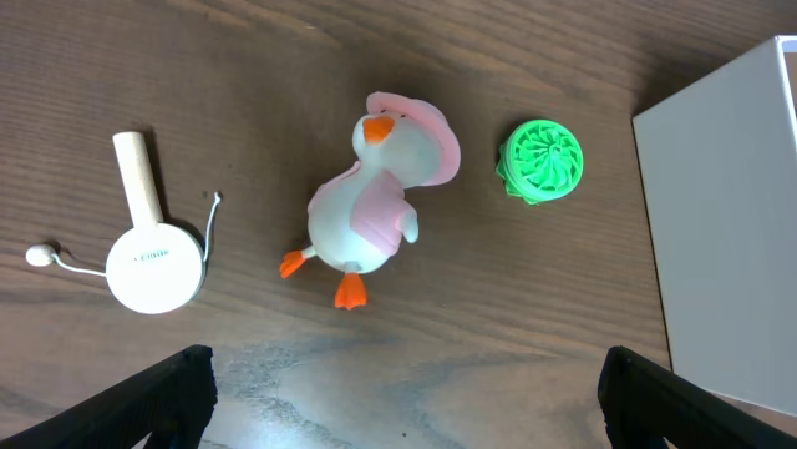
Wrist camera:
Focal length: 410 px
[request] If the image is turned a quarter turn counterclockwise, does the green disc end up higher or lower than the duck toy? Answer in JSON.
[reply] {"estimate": "higher"}
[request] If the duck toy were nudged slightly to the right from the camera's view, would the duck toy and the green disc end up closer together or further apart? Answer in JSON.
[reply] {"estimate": "closer together"}
